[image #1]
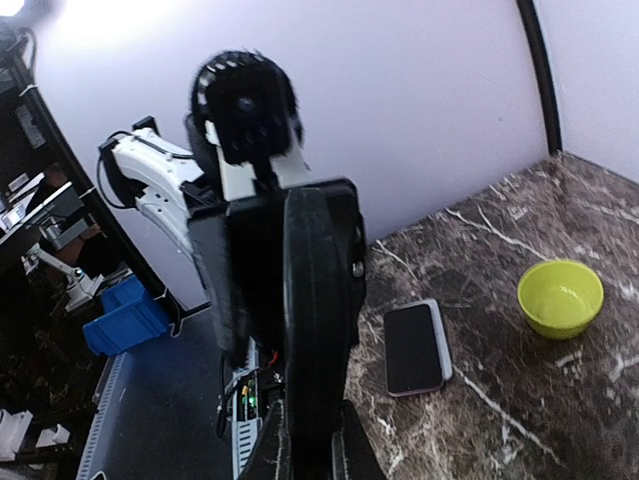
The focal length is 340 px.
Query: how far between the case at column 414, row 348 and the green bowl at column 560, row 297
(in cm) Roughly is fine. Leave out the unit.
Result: 21
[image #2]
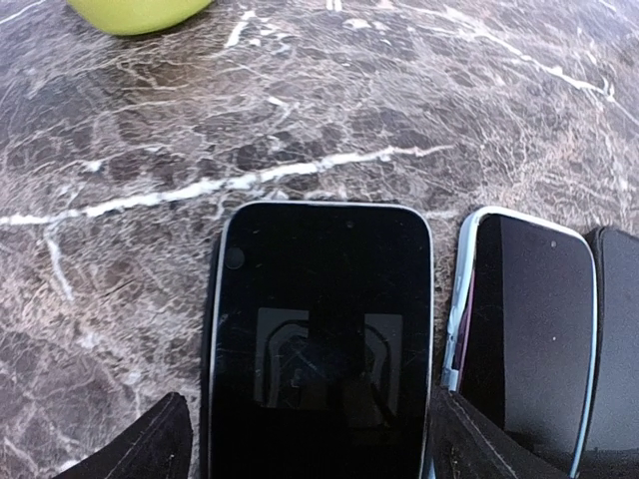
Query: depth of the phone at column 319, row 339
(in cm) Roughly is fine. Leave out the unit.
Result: 11
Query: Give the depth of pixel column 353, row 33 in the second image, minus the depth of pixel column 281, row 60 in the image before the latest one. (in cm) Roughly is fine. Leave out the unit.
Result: -38
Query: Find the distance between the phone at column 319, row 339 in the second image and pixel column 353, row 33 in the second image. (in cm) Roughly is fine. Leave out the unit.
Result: 17
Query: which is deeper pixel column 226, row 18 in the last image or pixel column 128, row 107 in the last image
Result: pixel column 226, row 18 in the last image
